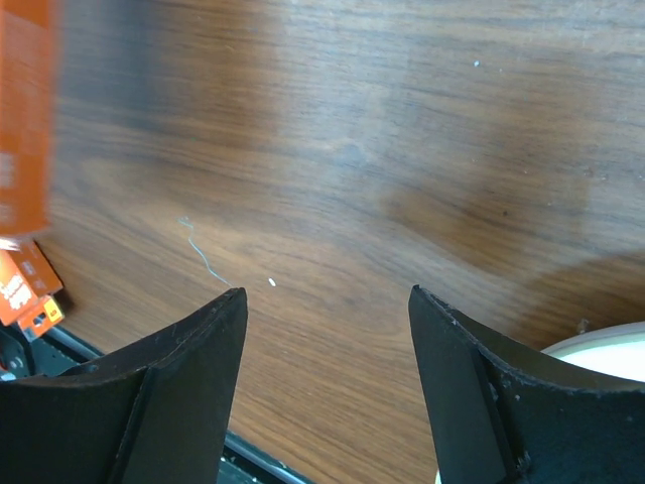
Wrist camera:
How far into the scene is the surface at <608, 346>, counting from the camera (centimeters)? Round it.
14 cm.
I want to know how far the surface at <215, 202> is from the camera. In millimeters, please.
246 mm.
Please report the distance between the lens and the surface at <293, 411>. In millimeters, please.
284 mm.
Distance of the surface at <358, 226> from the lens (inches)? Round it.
8 in.
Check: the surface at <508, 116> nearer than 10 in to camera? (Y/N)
Y.
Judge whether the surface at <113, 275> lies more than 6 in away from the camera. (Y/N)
Y.
